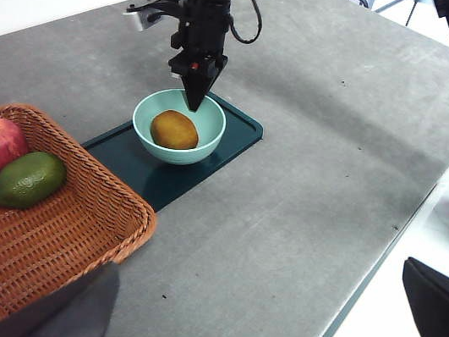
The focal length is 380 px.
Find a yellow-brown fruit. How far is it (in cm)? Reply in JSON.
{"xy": [174, 129], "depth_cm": 53.8}
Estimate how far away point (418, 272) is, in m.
0.110
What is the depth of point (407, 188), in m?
0.594
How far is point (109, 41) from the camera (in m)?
0.767
